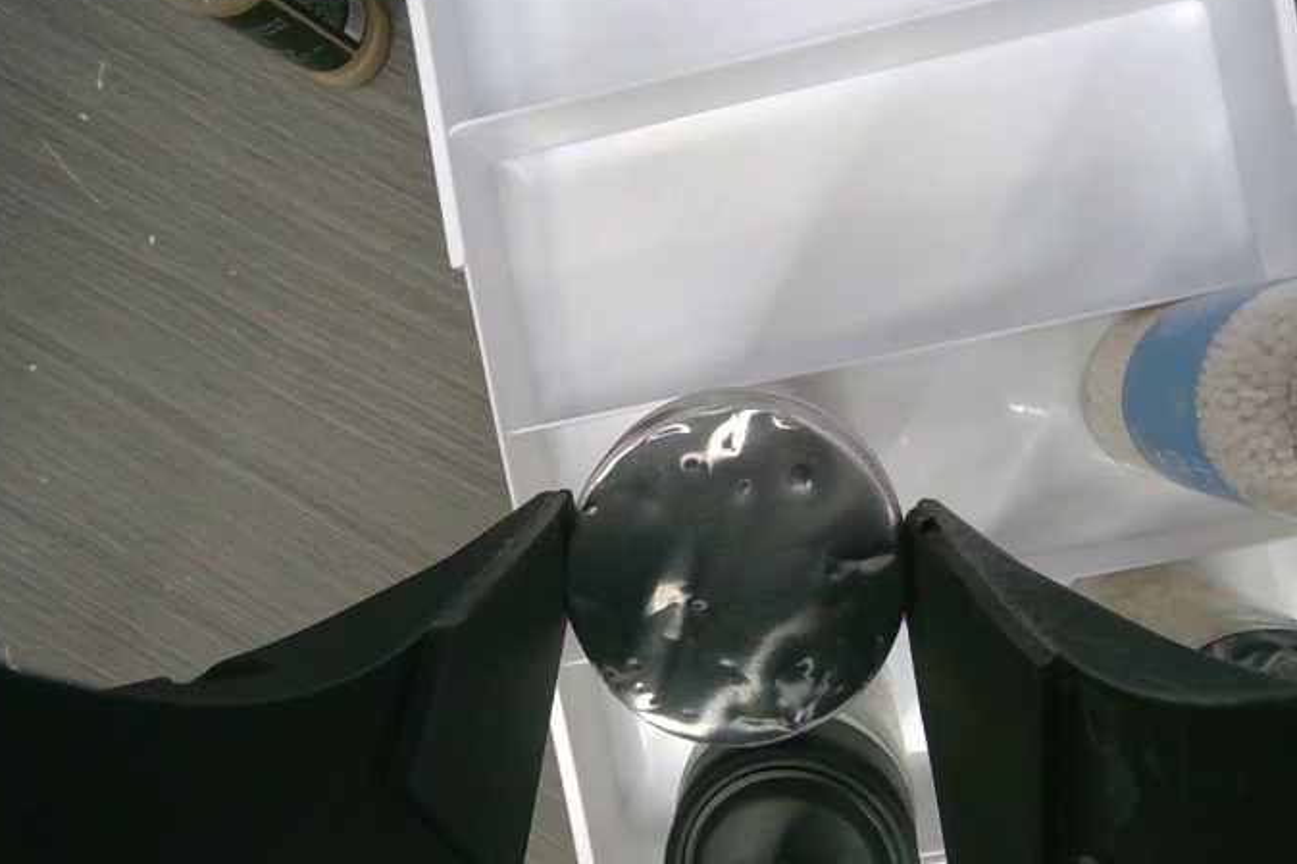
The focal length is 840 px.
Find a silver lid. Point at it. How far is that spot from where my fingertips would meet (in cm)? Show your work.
Where the fingertips would meet: pixel (732, 513), depth ≈ 14.9 cm
Silver lid: pixel (734, 551), depth ≈ 13.3 cm
Ahead = object depth - fingertip depth = 13.3 - 14.9 = -1.6 cm
Right of the fingertips ≈ 0.1 cm
Down from the fingertips ≈ 0.4 cm
Total distance = sqrt(ahead^2 + right^2 + down^2) = sqrt((-1.6)^2 + 0.1^2 + 0.4^2) = 1.7 cm
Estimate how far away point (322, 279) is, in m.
0.32
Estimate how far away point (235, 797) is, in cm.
5.3
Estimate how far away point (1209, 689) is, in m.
0.06
